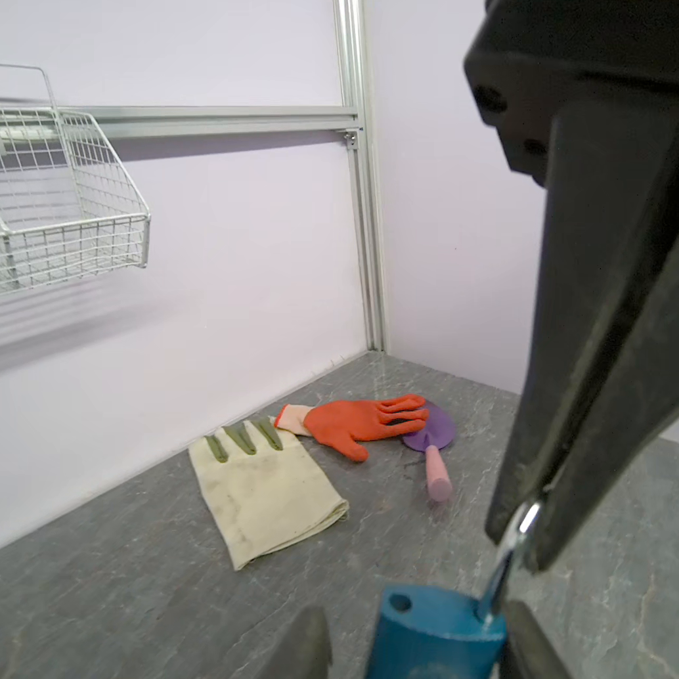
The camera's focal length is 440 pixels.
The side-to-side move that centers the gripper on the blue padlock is 0.007 m to the right.
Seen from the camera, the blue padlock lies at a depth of 0.079 m.
